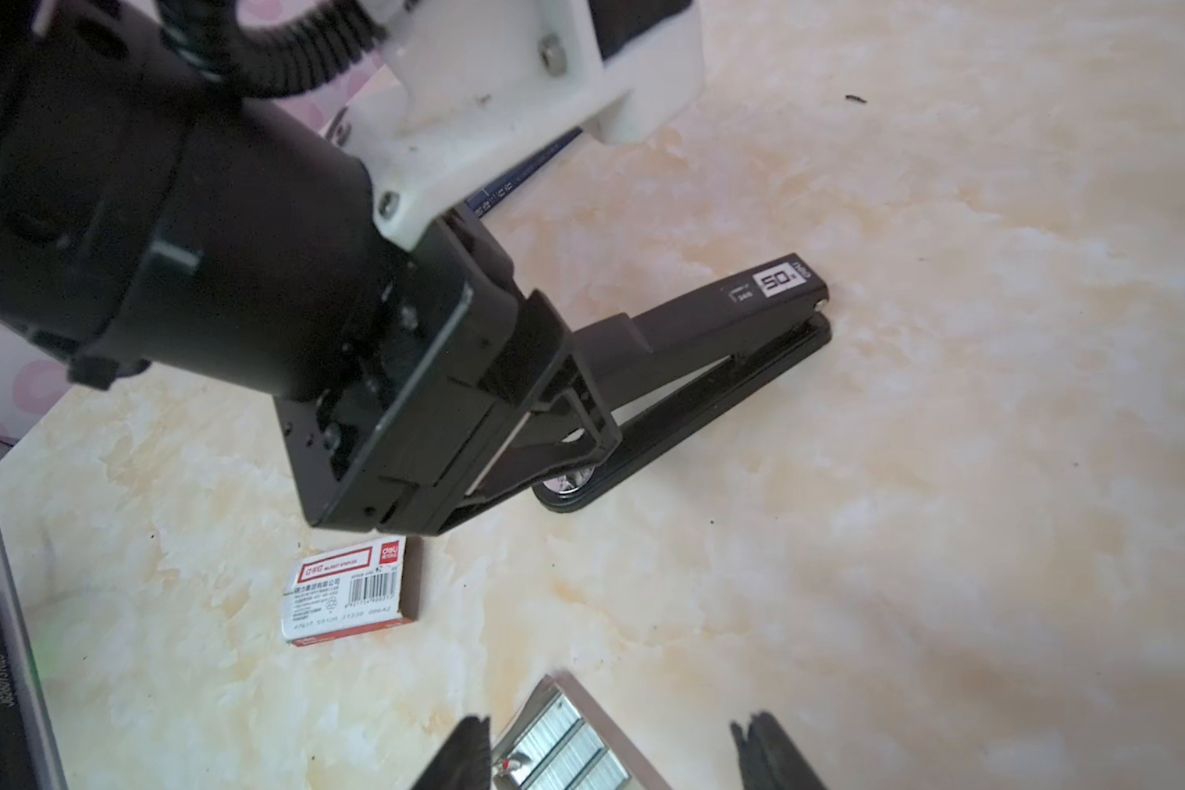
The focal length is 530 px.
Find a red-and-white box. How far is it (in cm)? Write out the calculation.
Position in the image: (342, 597)
Edge pixels: (336, 550), (354, 634)
Span in pixels = √((354 - 336)² + (634 - 550)²) = 86 px
Real span ≈ 4.1 cm
Depth = focal length × real span / span in pixels = 530 × 4.1 / 86 = 25.3 cm
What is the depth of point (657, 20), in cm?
11.4
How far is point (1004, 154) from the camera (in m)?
0.251
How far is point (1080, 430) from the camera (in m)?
0.190
